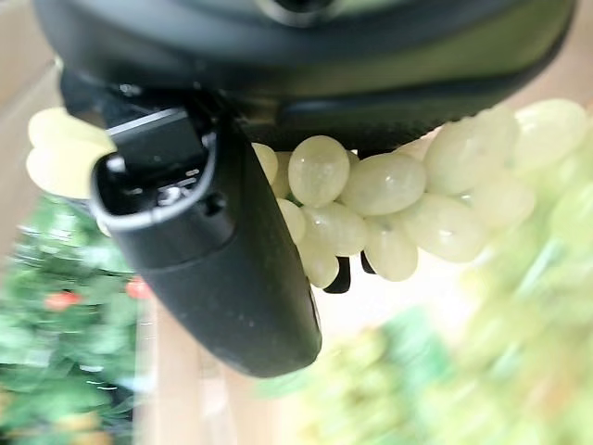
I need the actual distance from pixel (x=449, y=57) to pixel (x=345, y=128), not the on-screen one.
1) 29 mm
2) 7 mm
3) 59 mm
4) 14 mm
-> 1
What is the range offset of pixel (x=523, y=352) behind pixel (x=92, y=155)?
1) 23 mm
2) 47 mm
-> 2
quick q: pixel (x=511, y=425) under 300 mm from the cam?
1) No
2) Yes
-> 2
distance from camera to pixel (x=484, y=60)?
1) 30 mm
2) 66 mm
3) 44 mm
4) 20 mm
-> 3
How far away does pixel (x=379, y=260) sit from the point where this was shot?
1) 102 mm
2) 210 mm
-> 1
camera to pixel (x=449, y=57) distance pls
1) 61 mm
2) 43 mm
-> 2
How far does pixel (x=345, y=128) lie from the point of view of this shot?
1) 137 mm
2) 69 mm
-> 2
